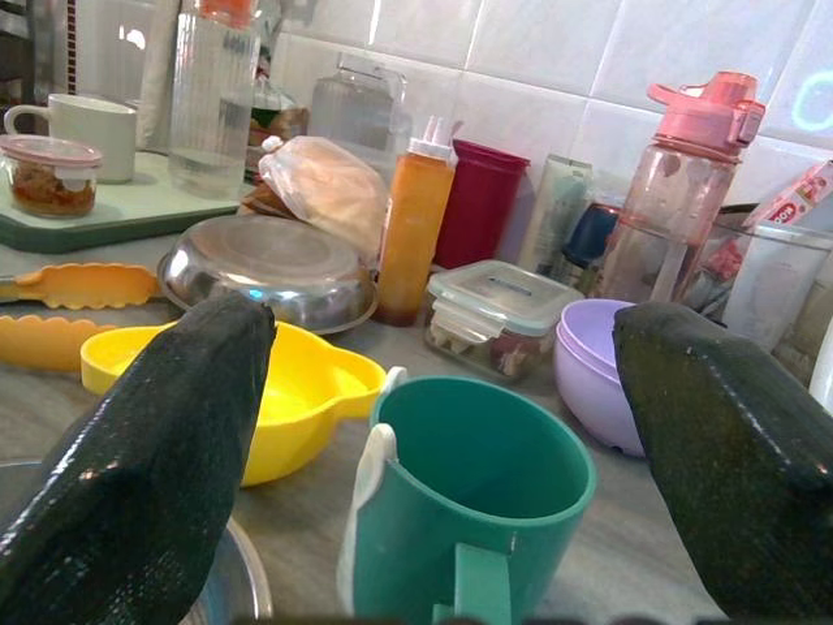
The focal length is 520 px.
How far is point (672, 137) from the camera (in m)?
0.442
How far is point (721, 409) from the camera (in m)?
0.065
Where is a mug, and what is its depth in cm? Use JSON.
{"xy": [487, 559], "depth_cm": 14.6}
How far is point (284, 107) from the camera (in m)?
0.769
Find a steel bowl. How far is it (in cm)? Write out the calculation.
Pixel: (284, 263)
Edge pixels: (170, 251), (375, 290)
Size in the image = √((375 − 170)² + (290 − 251)²) = 209 px
Physical size ≈ 16.7 cm
Distance = focal length × physical size ÷ size in the image = 520 × 16.7 ÷ 209 = 41.6 cm
